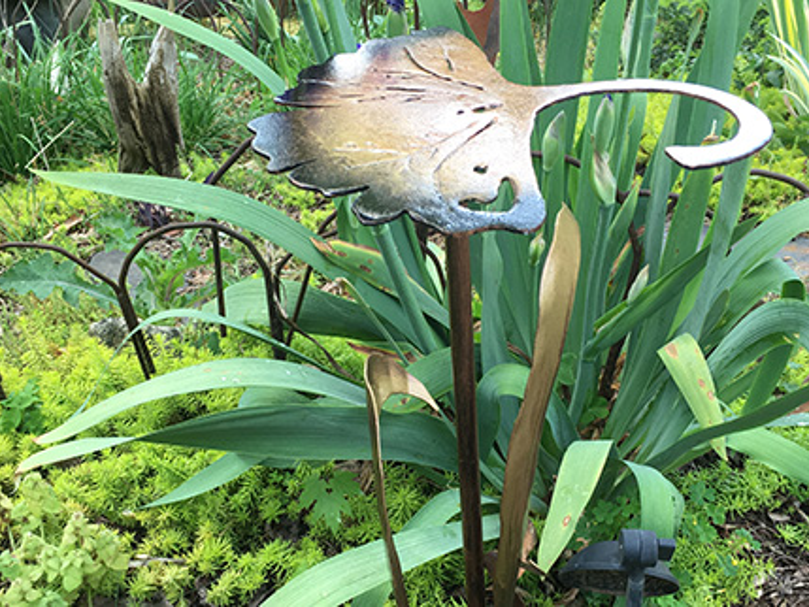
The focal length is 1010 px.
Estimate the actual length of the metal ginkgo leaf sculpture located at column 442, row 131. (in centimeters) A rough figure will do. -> 24
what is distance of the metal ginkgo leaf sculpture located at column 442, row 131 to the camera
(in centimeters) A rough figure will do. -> 46
